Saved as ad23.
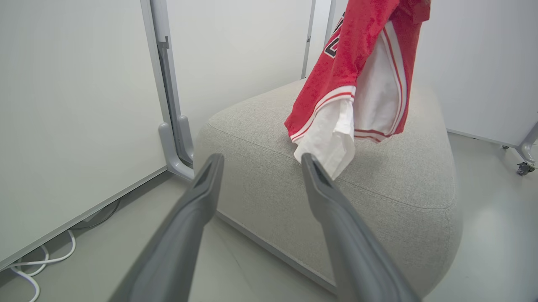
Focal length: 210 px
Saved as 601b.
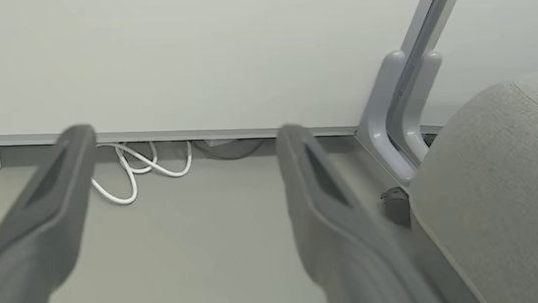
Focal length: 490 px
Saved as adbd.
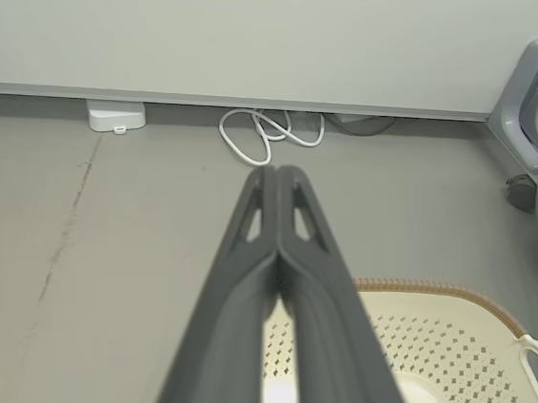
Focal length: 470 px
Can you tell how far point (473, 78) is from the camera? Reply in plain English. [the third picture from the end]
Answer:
Point (473, 78) appears at a camera distance of 40.8 in.
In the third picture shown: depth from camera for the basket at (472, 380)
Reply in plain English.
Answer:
The camera sees the basket at (472, 380) at a depth of 19.6 in.
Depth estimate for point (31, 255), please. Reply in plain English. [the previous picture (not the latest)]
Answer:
Relative to the camera, point (31, 255) sits at a depth of 2.9 in.
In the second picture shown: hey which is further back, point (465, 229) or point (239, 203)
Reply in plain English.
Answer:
Comparing point (465, 229) with point (239, 203), the object at greater depth is point (239, 203).
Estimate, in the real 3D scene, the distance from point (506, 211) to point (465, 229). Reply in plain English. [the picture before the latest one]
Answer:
The vector from point (506, 211) to point (465, 229) has a length of 2.6 in.
